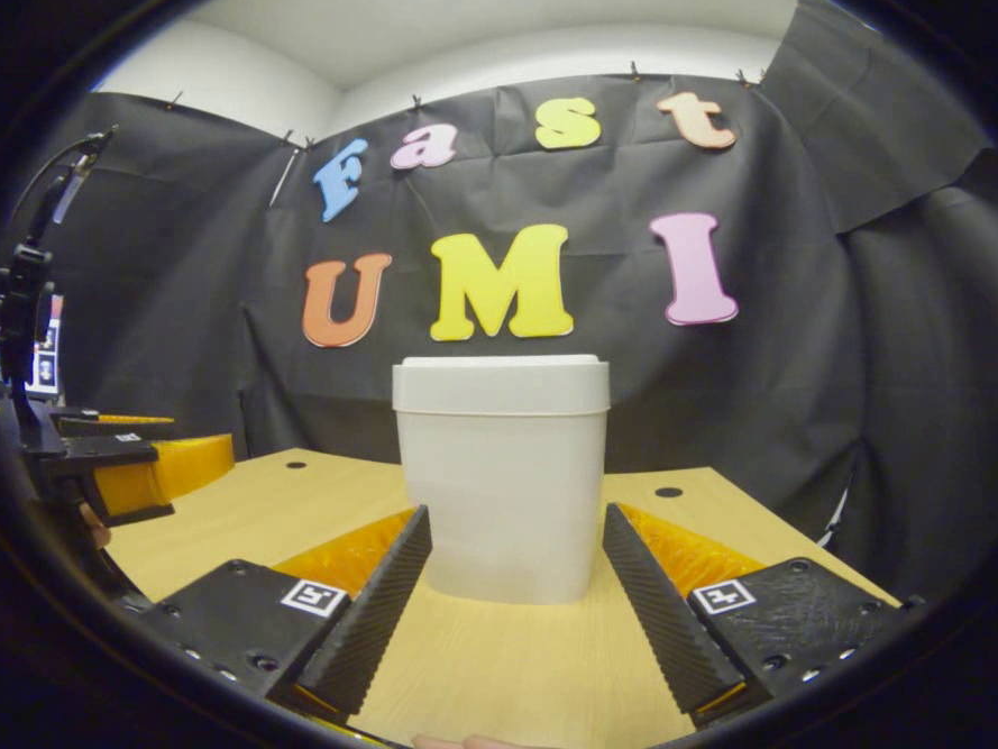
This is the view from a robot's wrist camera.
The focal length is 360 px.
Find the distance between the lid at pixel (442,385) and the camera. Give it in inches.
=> approximately 12 inches
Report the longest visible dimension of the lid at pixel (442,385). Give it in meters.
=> approximately 0.19 meters
